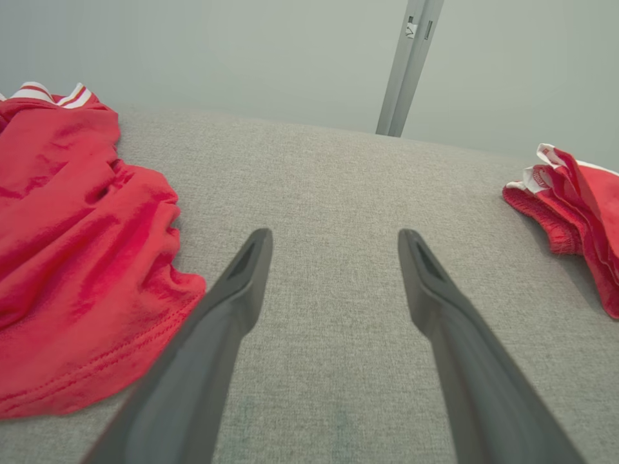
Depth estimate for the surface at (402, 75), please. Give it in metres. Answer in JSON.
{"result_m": 0.574}
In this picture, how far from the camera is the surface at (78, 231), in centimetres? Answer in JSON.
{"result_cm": 16.8}
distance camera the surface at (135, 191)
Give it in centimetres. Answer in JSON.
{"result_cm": 20.0}
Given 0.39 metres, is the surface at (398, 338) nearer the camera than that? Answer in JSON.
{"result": true}
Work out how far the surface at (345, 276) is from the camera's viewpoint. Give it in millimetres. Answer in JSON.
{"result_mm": 207}
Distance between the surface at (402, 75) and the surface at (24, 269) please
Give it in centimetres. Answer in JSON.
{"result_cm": 61.1}
